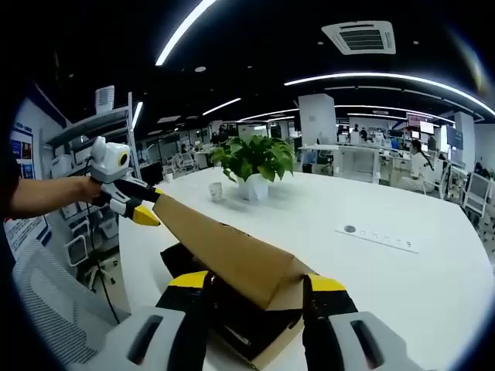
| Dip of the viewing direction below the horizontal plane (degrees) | 17 |
